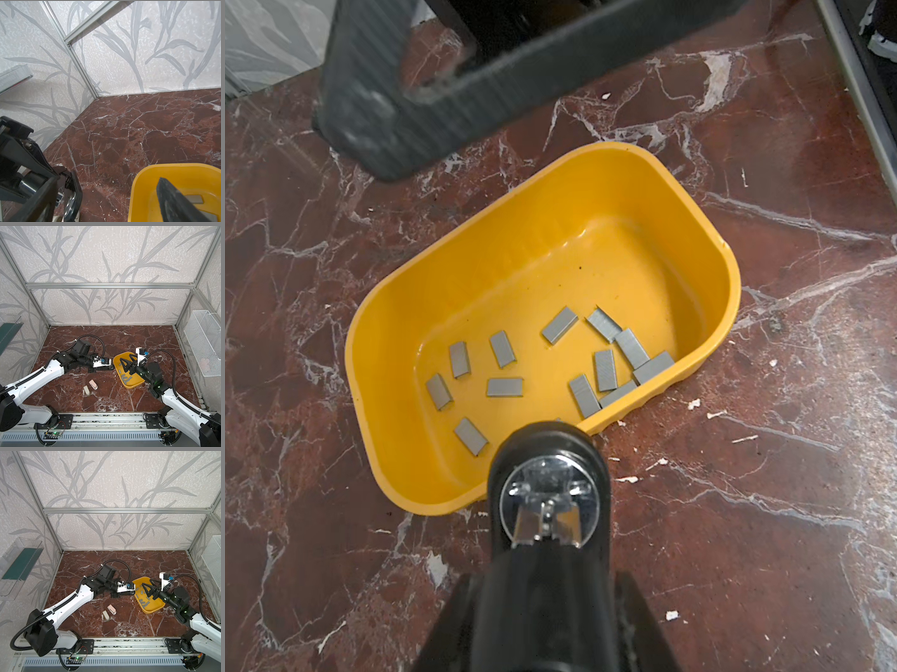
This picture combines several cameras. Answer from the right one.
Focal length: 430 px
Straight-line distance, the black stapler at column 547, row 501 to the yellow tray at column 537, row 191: 24.0 cm.
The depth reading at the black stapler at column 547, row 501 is 10.9 cm.
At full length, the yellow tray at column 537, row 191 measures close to 24.4 cm.
